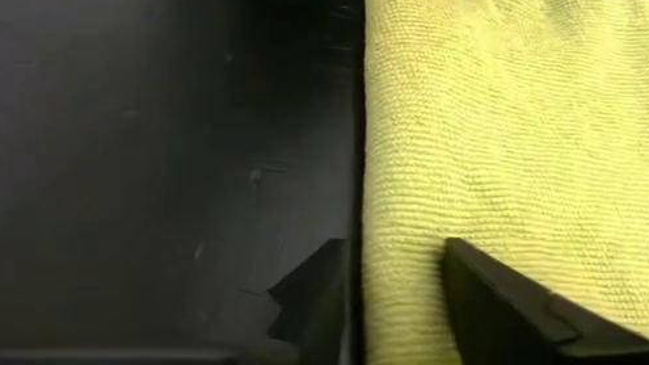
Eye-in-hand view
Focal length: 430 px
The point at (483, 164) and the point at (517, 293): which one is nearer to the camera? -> Of the point at (483, 164) and the point at (517, 293), the lower depth value goes to the point at (517, 293).
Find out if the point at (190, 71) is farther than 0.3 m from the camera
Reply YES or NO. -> NO
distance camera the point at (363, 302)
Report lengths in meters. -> The point at (363, 302) is at a depth of 0.102 m.
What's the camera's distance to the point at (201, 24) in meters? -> Relative to the camera, the point at (201, 24) sits at a depth of 0.130 m.
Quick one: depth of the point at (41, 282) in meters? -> Measured from the camera, the point at (41, 282) is 0.091 m away.
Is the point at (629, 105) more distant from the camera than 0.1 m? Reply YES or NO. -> YES
